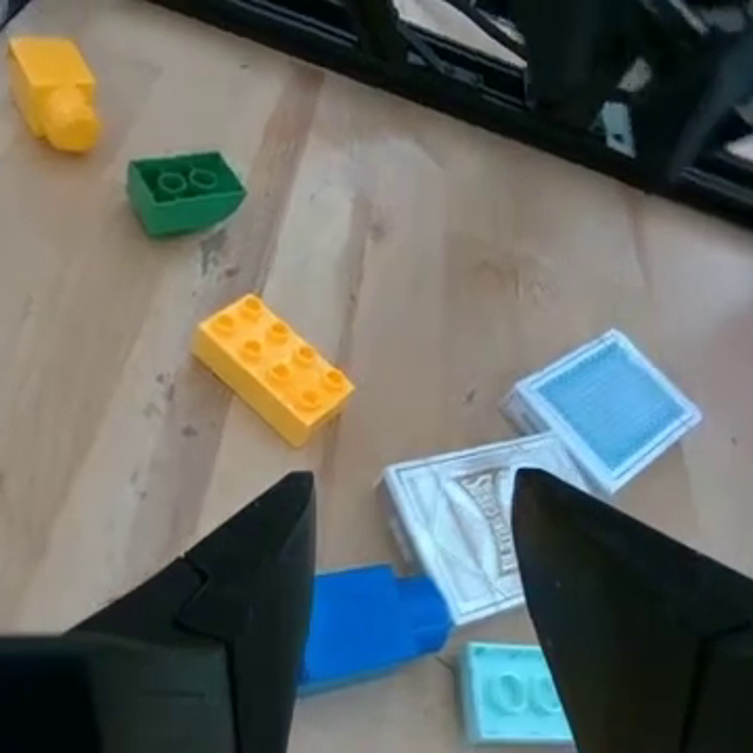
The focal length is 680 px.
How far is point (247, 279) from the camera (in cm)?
32.9
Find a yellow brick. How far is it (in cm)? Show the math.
Pixel: (262, 358)
Edges: (214, 315), (328, 419)
Apparent size = √((328 - 214)² + (419 - 315)²) = 154 px
Physical size ≈ 6.5 cm
Distance = focal length × physical size / apparent size = 680 × 6.5 / 154 = 28.7 cm
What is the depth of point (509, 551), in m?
0.263
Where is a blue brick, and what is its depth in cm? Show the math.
Pixel: (377, 613)
Edges: (352, 569), (380, 674)
Apparent size = √((380 - 352)² + (674 - 569)²) = 109 px
Physical size ≈ 3.3 cm
Distance = focal length × physical size / apparent size = 680 × 3.3 / 109 = 20.6 cm
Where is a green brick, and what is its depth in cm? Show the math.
Pixel: (187, 191)
Edges: (131, 200), (243, 188)
Apparent size = √((243 - 131)² + (200 - 188)²) = 113 px
Physical size ≈ 5.4 cm
Distance = focal length × physical size / apparent size = 680 × 5.4 / 113 = 32.5 cm
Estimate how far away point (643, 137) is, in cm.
26.2
